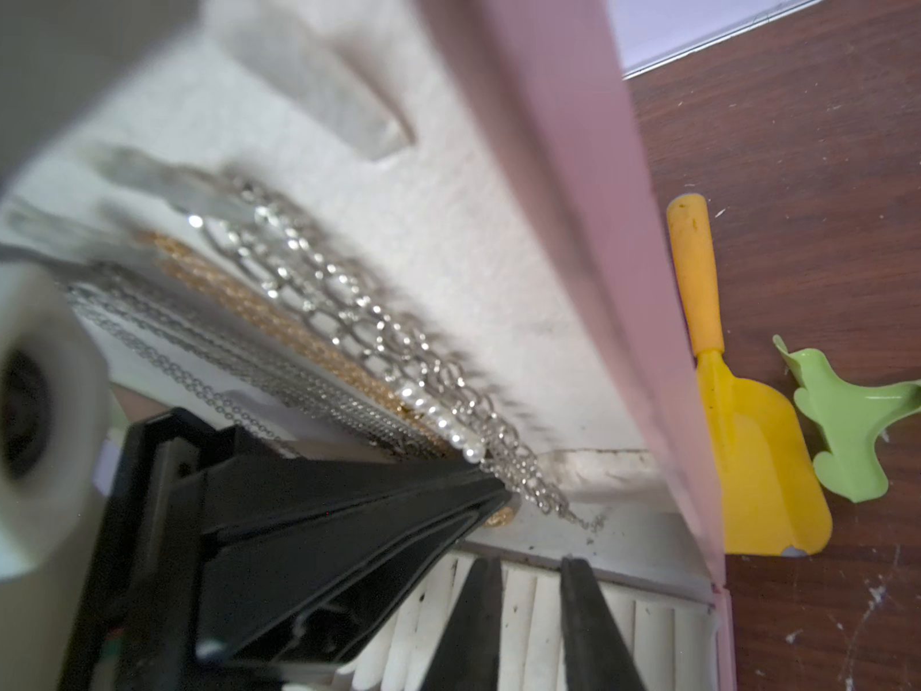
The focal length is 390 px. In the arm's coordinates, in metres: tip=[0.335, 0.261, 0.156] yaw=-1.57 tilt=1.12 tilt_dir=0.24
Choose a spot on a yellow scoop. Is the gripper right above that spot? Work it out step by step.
Yellow scoop: at (774, 505)
Where the gripper would land: (639, 602)
Gap right in the picture ≈ 0.071 m
Gap up in the picture ≈ 0.034 m
Picture right, in the arm's axes = (cos(yaw), sin(yaw)) = (cos(-1.57), sin(-1.57)) = (0.001, -1.000)
Picture up, in the arm's axes = (-sin(yaw), cos(yaw)) = (1.000, 0.001)
Move = gap right × picture right + gap up × picture up = 0.071 × (0.001, -1.000) + 0.034 × (1.000, 0.001) = (0.034, -0.071) m
Goal = tip + move = (0.335, 0.261) + (0.034, -0.071) = (0.369, 0.190) m
Length of the move = √(0.034² + (-0.071)²) = 0.079 m
Lined up (within 0.02 m)? 0.079 ≥ 0.02, so no
